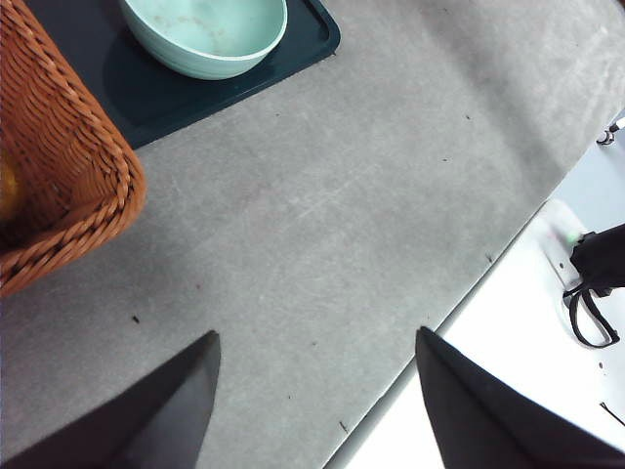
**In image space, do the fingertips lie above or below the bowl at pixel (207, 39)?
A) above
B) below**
B

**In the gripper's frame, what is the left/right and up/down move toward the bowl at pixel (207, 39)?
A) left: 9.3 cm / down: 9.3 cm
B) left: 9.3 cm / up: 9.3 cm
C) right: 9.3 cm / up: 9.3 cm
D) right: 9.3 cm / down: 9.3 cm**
B

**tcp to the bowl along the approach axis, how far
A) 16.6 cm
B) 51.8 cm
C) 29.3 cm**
C

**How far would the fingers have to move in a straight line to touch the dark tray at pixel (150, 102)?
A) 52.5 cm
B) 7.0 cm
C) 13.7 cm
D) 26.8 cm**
D

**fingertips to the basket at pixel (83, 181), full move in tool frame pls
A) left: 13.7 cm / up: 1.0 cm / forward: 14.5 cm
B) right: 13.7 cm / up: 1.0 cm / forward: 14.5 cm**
A

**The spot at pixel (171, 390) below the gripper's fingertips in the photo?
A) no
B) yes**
B

